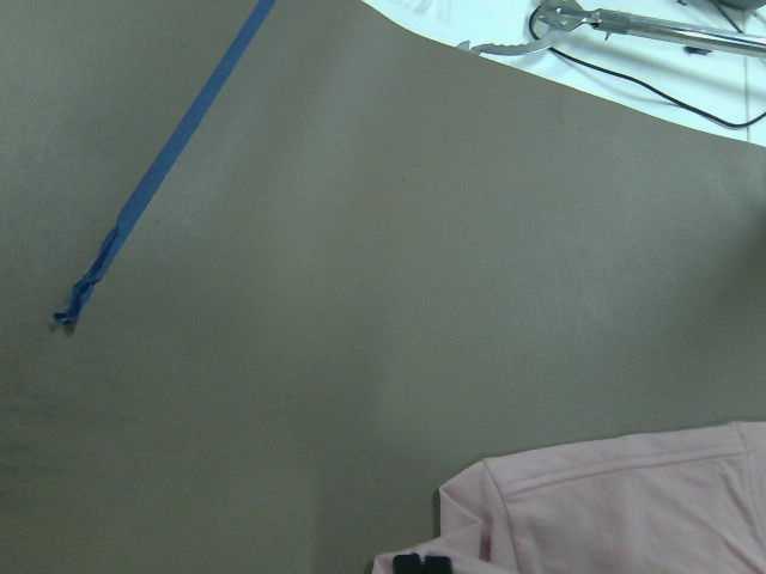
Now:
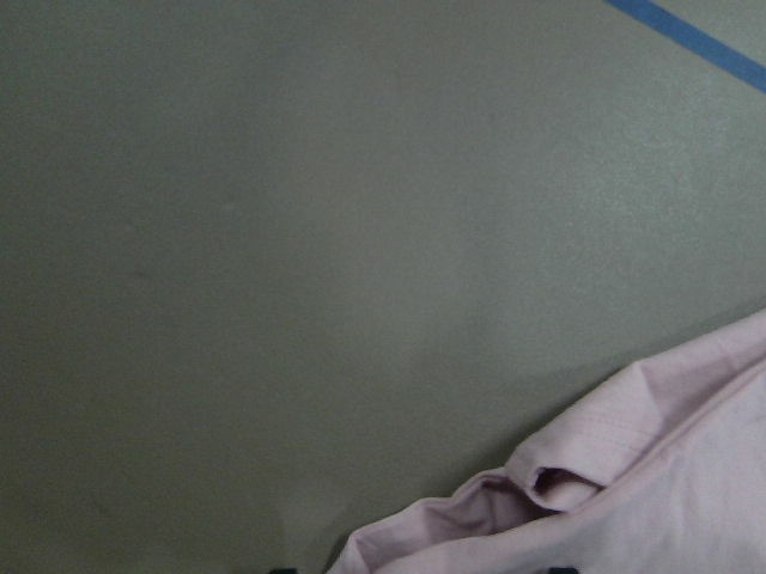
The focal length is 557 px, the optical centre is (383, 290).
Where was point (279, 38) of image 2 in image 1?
out of view
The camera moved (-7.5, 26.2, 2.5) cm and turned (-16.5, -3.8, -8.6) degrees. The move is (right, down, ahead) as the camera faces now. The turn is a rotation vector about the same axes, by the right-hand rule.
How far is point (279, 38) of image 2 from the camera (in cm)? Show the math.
Same point in image 1: out of view, so can't triangulate
Estimated depth ≈ 18.7 cm
